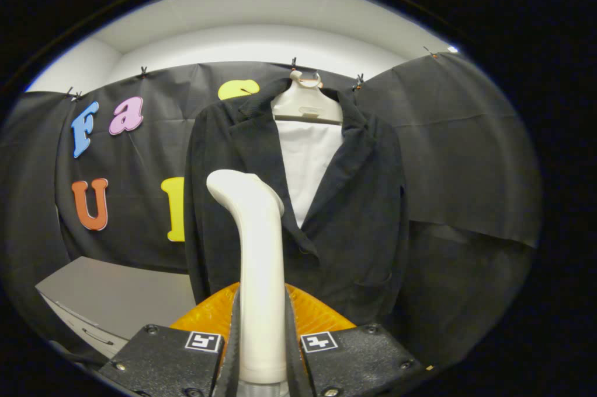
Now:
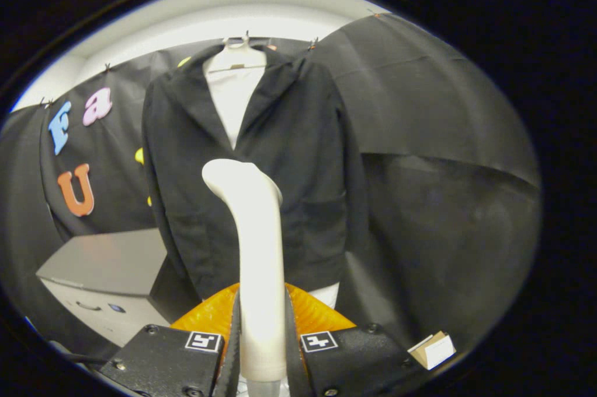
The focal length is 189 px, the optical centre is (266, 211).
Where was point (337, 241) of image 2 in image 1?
[371, 312]
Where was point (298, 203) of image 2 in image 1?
[351, 283]
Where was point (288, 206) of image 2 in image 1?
[343, 285]
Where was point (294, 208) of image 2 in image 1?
[347, 288]
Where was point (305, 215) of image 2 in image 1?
[354, 295]
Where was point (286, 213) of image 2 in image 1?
[336, 292]
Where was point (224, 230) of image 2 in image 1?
hidden
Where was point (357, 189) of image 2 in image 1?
[400, 269]
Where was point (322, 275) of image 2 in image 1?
hidden
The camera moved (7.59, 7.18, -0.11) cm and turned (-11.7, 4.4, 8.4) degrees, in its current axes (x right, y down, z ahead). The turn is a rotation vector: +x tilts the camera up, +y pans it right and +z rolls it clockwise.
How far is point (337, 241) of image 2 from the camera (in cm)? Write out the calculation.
Match in image 1: (371, 312)
Lens distortion: too large to triangulate
Depth ≈ 33.0 cm
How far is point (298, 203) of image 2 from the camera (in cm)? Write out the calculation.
Match in image 1: (351, 283)
Lens distortion: too large to triangulate
Depth ≈ 28.7 cm
